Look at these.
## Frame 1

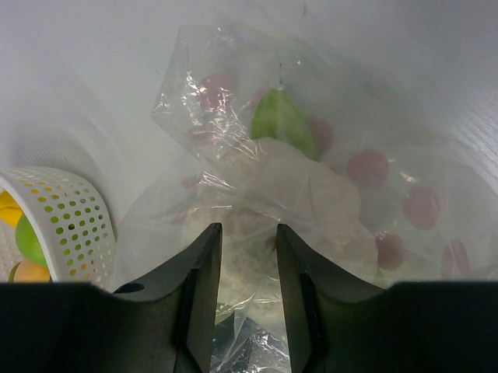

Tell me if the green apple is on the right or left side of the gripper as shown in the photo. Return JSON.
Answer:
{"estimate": "left"}
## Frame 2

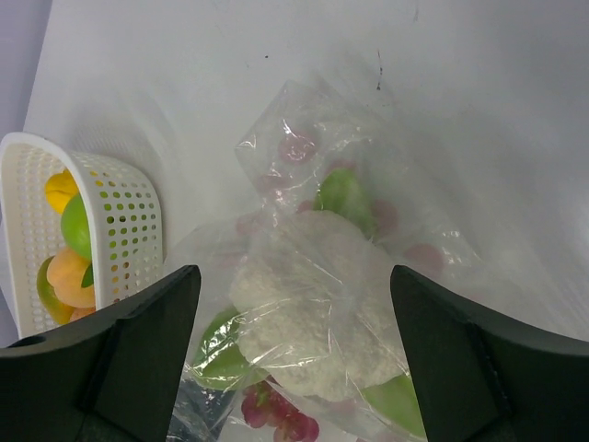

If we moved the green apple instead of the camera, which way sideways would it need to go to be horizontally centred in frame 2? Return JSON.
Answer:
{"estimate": "right"}
